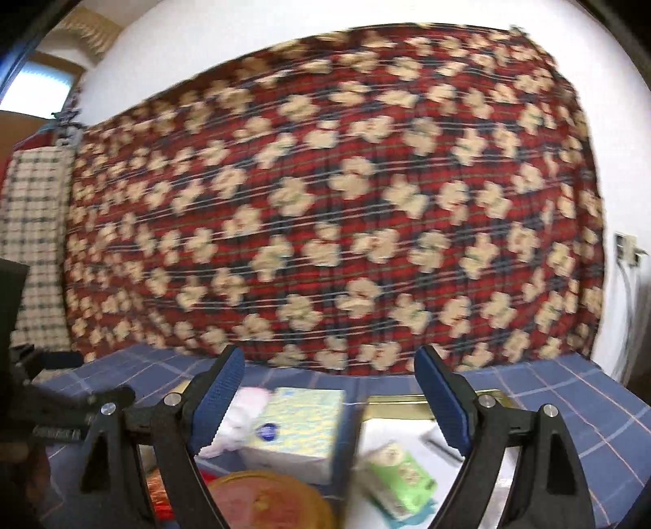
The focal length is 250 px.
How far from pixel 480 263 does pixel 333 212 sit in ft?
0.94

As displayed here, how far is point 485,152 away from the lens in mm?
367

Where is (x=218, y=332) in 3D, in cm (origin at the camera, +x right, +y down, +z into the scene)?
(-23.2, 11.0, 48.4)

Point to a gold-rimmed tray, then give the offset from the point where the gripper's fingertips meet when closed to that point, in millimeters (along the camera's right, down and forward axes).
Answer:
[390, 400], offset (79, 120, 163)

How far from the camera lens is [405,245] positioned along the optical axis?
0.41m

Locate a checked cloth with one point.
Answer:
[36,243]

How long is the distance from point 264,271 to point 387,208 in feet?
0.80

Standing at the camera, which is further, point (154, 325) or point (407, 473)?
point (154, 325)

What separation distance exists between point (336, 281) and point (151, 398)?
398 millimetres

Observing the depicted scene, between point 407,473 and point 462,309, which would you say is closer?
point 407,473

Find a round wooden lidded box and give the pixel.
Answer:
(265, 500)

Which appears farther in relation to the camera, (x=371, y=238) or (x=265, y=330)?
(x=265, y=330)

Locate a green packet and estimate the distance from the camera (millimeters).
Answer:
(399, 479), 151 millimeters

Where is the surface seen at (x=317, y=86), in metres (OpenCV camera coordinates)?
(-0.023, -0.399, 0.399)

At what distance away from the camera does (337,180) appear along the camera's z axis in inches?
15.73

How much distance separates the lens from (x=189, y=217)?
450 mm

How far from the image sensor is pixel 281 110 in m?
0.42

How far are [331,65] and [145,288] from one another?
667 mm

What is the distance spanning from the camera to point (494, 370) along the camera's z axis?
394 mm

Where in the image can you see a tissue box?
(301, 427)

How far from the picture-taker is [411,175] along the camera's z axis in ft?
1.28

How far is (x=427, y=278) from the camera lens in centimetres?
41.9
